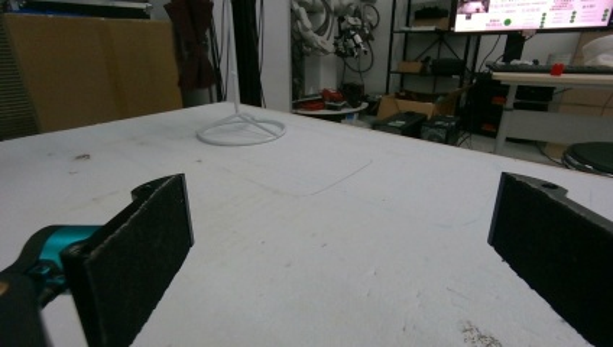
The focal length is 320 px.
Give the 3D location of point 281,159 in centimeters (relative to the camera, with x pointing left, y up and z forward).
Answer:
(3.0, 1.6, 38.2)

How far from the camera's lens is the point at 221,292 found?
0.602 feet

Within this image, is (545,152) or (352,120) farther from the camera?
(352,120)

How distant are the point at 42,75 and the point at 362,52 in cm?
265.2

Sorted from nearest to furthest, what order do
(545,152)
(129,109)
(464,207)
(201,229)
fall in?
(201,229)
(464,207)
(129,109)
(545,152)

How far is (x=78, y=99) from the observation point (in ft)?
5.04

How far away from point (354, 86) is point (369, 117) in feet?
1.28

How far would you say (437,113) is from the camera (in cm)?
246.5

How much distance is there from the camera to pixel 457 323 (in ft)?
0.53

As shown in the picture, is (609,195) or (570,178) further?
(570,178)

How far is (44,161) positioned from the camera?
1.276 ft

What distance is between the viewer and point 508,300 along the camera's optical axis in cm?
17.6

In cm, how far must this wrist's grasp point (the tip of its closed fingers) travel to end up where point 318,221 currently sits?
14.5

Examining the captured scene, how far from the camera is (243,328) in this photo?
0.16m

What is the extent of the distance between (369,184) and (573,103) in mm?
2225

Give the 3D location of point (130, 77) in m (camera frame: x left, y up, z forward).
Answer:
(0.931, 0.508, 1.660)

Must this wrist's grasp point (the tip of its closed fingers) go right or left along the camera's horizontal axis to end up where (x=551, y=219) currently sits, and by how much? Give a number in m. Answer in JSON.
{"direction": "right", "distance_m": 0.044}

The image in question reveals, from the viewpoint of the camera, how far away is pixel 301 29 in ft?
9.29

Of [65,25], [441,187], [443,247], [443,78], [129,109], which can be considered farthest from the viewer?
[443,78]

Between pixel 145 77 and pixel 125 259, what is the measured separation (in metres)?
1.94

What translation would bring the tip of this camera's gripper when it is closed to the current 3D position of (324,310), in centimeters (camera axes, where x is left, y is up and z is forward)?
(-0.1, -6.8, 5.9)

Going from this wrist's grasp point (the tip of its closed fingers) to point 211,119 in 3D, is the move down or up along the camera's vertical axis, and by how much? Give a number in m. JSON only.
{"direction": "up", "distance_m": 0.105}

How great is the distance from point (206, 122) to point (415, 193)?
404 mm

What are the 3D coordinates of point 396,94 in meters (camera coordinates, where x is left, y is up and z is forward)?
(-0.818, 0.706, 2.833)

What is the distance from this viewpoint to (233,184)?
1.051ft

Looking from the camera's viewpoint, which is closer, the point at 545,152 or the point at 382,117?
the point at 545,152

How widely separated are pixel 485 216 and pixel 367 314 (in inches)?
5.95
